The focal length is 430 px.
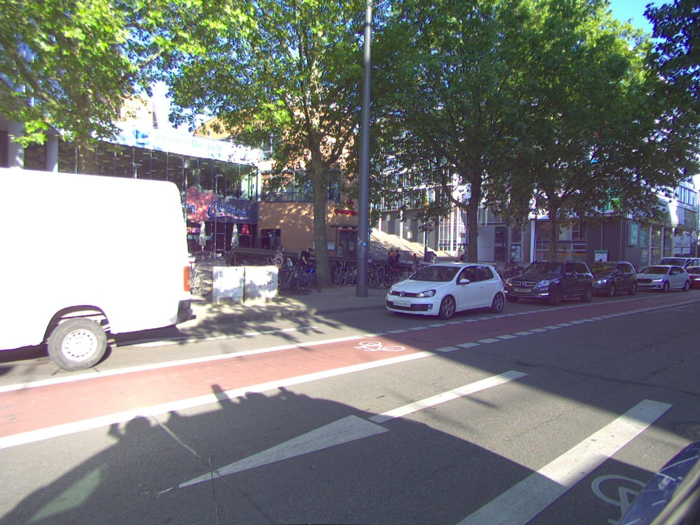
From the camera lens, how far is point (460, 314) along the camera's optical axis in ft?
39.6

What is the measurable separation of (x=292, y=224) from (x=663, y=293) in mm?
31628

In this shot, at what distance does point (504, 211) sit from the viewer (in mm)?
36361

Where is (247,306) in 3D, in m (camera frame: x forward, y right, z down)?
(11.53, -2.76, 1.12)

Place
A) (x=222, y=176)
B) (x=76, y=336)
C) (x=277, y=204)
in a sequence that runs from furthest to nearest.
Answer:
(x=222, y=176), (x=277, y=204), (x=76, y=336)

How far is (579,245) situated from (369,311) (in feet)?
182

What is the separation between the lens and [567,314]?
12395 millimetres

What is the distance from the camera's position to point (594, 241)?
5632 cm

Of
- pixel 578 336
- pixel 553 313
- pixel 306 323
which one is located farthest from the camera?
pixel 553 313

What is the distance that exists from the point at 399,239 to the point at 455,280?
62.9m

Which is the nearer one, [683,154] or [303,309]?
[303,309]

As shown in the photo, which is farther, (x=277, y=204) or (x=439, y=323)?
(x=277, y=204)

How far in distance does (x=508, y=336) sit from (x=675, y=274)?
72.6ft

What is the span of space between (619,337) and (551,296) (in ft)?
23.1

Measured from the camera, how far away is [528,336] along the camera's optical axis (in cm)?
883

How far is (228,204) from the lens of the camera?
4368 cm

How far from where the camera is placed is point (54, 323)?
535 centimetres

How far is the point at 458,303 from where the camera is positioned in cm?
1161

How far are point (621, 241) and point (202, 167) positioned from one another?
50.0 metres

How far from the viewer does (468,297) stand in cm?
1197

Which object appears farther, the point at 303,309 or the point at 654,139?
the point at 654,139

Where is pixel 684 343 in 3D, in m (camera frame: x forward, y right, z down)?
(8.41, 6.11, 1.42)

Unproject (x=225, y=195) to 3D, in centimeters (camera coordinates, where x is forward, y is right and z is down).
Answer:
(4342, -1275, -654)
